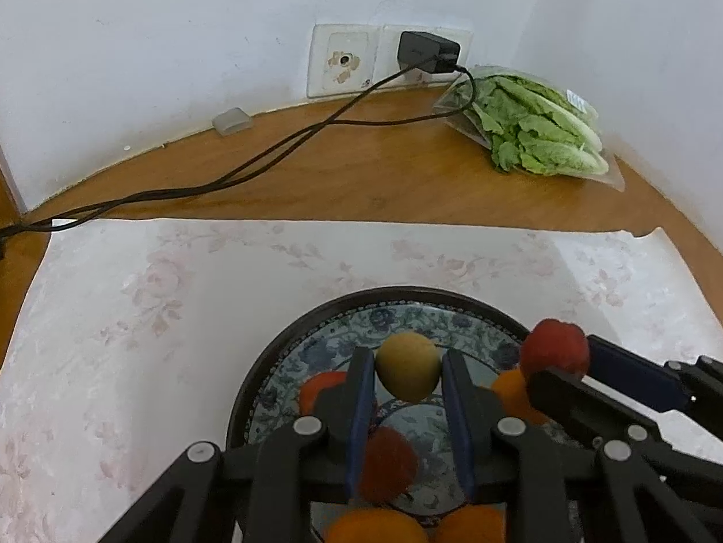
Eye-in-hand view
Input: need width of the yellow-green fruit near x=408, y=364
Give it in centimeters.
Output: ~2.4 cm.
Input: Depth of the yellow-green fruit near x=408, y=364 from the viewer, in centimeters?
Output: ~11.5 cm.
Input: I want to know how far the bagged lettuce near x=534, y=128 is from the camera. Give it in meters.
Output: ~0.339 m.
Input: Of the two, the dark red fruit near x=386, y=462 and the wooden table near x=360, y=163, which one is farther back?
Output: The wooden table.
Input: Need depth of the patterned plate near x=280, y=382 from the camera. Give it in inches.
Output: ~5.7 in.
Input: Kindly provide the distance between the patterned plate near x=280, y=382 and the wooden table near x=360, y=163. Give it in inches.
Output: ~8.2 in.
